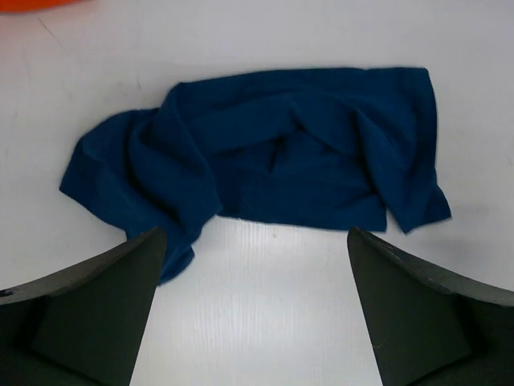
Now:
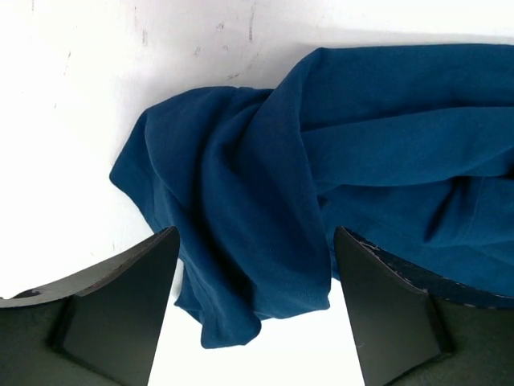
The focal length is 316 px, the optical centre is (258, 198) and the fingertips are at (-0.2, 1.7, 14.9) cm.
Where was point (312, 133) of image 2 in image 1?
[188, 122]
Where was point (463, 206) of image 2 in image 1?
[283, 152]
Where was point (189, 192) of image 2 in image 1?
[123, 166]
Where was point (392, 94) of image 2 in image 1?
[225, 98]
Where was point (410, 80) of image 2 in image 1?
[232, 90]
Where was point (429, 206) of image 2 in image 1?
[266, 156]
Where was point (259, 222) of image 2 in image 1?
[171, 165]
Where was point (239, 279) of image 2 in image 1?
[169, 209]
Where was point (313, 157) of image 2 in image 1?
[193, 134]
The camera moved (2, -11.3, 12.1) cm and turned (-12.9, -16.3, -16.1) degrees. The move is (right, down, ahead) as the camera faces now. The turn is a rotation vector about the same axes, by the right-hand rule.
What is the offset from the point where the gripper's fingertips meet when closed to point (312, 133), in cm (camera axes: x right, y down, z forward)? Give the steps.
In image 1: (188, 122)
Lens distortion: small
Without the rotation = (188, 122) rotated by (12.9, 16.3, 16.1) degrees = (312, 38)
Disparity in y = 38 − 133 = -95 px
Pixels from centre = 38 − 198 = -160 px
Depth = (focal length × move down − pixels from centre × move ahead) ÷ disparity = (316 × (-11.3) − (-160) × 12.1) ÷ (-95) = (-3570.8 − (-1936)) ÷ (-95) = -1634.8 ÷ (-95) = 17.2 cm
Right of the camera = (x − centre x) × depth ÷ focal length = (312 − 258) × 17.2 ÷ 316 = 2.9 cm
Down from the camera = (y − centre y) × depth ÷ focal length = (133 − 198) × 17.2 ÷ 316 = -3.5 cm
From the fingertips = (right, down, depth) − fingertips = (2.9, -3.5, 17.2) − (-0.2, 1.7, 14.9) = (3.1, -5.2, 2.3) cm
Between the fingers? no
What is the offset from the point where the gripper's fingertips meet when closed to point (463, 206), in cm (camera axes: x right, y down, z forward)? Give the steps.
In image 1: (283, 152)
Lens distortion: small
Without the rotation = (283, 152) rotated by (12.9, 16.3, 16.1) degrees = (407, 94)
Disparity in y = 94 − 206 = -112 px
Pixels from centre = 94 − 198 = -104 px
Depth = (focal length × move down − pixels from centre × move ahead) ÷ disparity = (316 × (-11.3) − (-104) × 12.1) ÷ (-112) = (-3570.8 − (-1258.4)) ÷ (-112) = -2312.4 ÷ (-112) = 20.6 cm
Right of the camera ≈ 13.6 cm
Down from the camera ≈ 0.5 cm
From the fingertips = (right, down, depth) − fingertips = (13.6, 0.5, 20.6) − (-0.2, 1.7, 14.9) = (13.8, -1.2, 5.7) cm
Between the fingers? no
